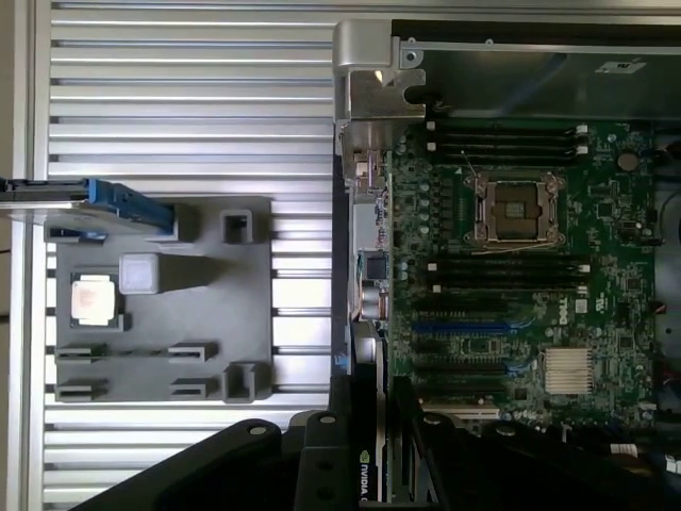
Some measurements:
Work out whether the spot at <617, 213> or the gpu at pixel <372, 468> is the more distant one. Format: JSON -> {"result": "spot at <617, 213>"}
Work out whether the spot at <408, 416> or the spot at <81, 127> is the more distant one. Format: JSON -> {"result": "spot at <81, 127>"}
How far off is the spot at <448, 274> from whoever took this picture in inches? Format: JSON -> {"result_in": 16.1}
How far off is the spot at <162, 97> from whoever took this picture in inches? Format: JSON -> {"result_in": 17.1}
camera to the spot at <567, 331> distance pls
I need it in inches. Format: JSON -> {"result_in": 16.3}
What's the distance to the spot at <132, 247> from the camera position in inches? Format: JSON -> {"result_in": 16.7}
